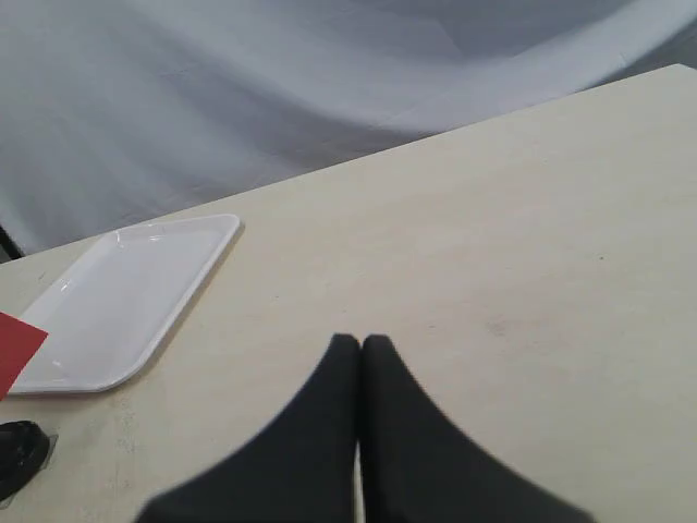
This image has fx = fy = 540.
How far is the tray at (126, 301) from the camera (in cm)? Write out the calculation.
True span: about 27.5 cm
Edge pixels: (29, 395), (208, 215)
Span in pixels = sqrt((208 - 29)^2 + (395 - 215)^2) = 254 px
Distance from the camera = focal length * true span / span in pixels = 540 * 27.5 / 254 = 58.5 cm
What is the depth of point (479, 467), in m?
0.068
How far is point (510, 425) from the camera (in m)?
0.318
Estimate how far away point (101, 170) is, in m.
1.262
